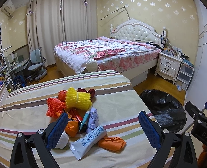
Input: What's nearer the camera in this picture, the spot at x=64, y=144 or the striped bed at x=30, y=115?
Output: the spot at x=64, y=144
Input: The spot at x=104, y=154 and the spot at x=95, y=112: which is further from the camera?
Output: the spot at x=95, y=112
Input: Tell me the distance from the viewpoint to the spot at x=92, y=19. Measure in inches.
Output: 101.2 inches
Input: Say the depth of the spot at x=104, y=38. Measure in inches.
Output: 91.1 inches
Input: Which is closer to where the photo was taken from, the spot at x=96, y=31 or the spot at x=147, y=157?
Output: the spot at x=147, y=157
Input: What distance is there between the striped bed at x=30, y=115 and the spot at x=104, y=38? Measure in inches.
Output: 100.9 inches
